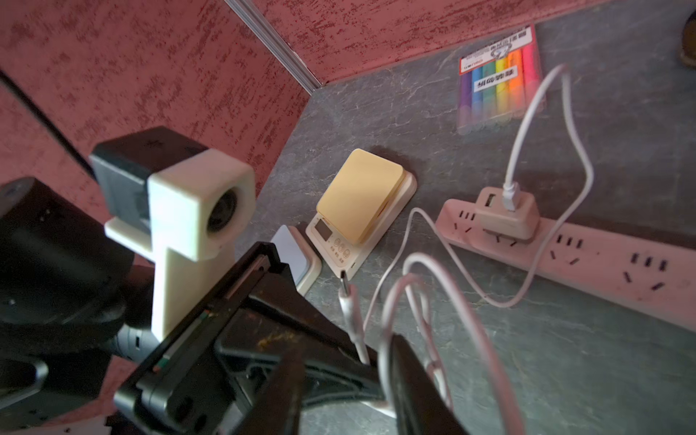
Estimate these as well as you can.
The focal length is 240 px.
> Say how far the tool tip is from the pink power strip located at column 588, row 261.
About 213 mm.
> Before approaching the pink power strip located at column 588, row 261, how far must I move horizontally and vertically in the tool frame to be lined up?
Move 189 mm right and 29 mm down.
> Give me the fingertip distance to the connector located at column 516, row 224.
Distance is 177 mm.
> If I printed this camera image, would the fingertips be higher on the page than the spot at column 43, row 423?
Yes.
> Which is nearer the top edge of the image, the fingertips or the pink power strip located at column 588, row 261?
The pink power strip located at column 588, row 261 is nearer the top of the image than the fingertips.
